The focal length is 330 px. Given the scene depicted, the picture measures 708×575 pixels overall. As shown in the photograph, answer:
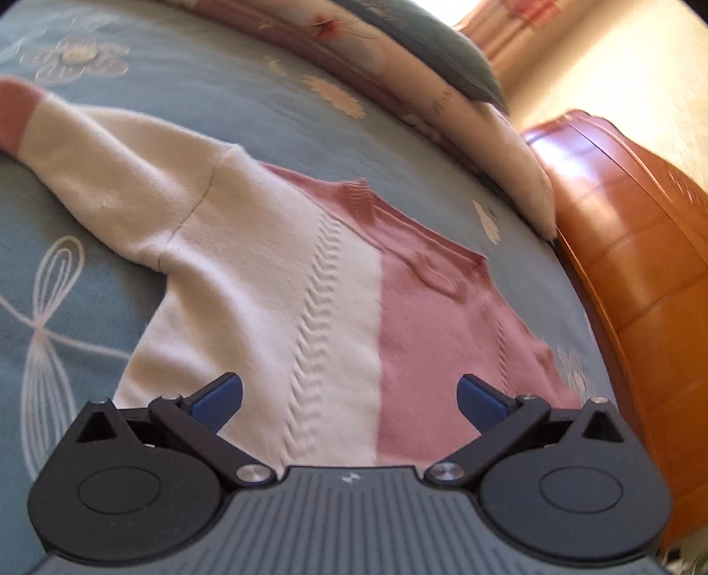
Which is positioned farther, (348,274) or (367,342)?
(348,274)

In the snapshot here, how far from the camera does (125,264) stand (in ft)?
0.53

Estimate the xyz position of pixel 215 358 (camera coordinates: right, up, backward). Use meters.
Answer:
(-0.071, -0.032, -0.162)

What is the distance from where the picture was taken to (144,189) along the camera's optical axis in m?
0.17

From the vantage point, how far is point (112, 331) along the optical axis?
0.456ft

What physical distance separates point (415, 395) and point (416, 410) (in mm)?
12

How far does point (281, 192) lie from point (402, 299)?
0.14 m

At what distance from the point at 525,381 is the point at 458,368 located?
0.11 meters

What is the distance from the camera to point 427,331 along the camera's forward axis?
289mm

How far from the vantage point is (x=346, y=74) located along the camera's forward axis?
644 millimetres

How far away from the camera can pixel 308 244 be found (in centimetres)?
25.0

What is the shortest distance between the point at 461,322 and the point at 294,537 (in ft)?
1.04

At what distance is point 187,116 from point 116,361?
0.26 metres

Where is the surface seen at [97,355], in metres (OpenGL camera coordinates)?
(-0.127, -0.029, -0.128)

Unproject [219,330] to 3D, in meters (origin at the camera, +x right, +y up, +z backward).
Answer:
(-0.072, -0.018, -0.171)

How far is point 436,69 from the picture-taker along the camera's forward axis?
67.0 centimetres

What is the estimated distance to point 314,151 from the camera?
0.37 m

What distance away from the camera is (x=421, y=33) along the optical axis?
0.61 metres

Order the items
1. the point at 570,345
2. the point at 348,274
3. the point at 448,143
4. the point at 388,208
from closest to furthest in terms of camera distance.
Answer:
the point at 348,274, the point at 388,208, the point at 570,345, the point at 448,143

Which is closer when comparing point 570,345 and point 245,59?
point 245,59

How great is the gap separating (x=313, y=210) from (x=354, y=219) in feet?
0.19

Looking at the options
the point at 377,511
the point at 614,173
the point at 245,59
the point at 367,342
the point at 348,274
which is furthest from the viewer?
the point at 614,173

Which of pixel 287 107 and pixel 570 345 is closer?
pixel 287 107
